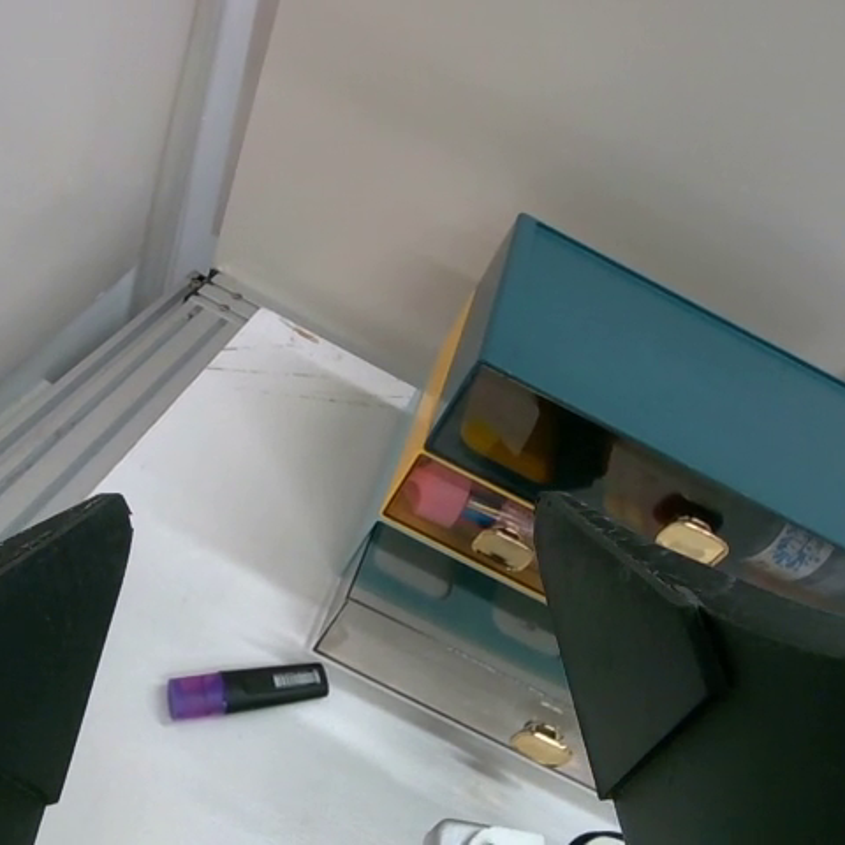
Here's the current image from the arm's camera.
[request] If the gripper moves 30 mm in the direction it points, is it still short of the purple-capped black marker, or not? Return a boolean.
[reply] True
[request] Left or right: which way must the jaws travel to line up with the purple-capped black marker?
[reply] It's left for the purple-capped black marker.
